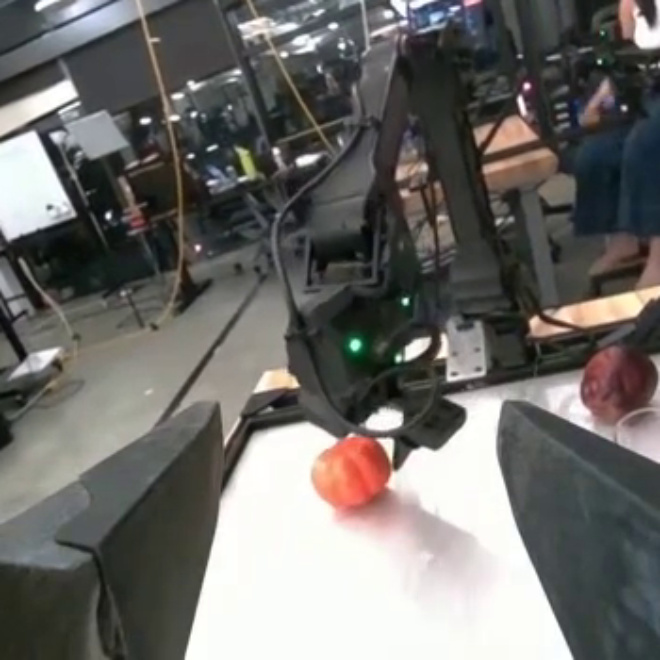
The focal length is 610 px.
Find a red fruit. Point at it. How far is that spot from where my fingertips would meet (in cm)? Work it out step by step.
Where the fingertips would meet: pixel (360, 433), depth: about 11.0 cm
Red fruit: pixel (619, 385), depth: about 59.8 cm
Ahead = object depth - fingertip depth = 59.8 - 11.0 = 48.8 cm
Right of the fingertips: about 30.0 cm
Down from the fingertips: about 3.9 cm
Distance = sqrt(ahead^2 + right^2 + down^2) = sqrt(48.8^2 + 30.0^2 + 3.9^2) = 57.4 cm
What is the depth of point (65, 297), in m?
4.758
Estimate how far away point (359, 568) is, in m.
0.557
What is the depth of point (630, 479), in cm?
7.4
